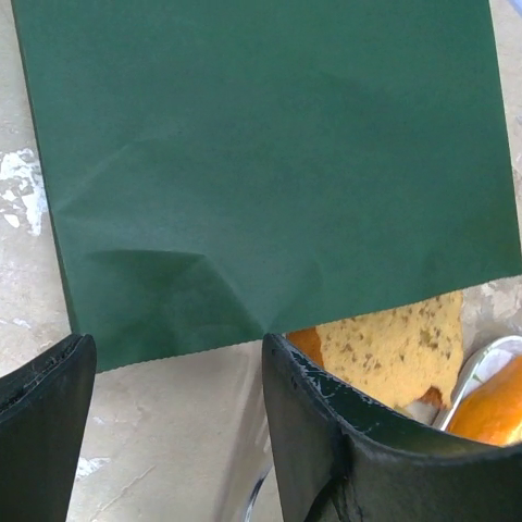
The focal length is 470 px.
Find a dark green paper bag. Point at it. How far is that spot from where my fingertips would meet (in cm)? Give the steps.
Where the fingertips would meet: pixel (177, 341), depth ≈ 14.8 cm
Dark green paper bag: pixel (272, 136), depth ≈ 20.8 cm
Ahead = object depth − fingertip depth = 20.8 − 14.8 = 6.0 cm
Right of the fingertips ≈ 3.9 cm
Down from the fingertips ≈ -8.1 cm
Straight-line distance = √(ahead² + right² + down²) = √(6.0² + 3.9² + (-8.1)²) = 10.8 cm
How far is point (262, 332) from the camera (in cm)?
20.1
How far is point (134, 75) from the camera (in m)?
0.206
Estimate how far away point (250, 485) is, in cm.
28.1
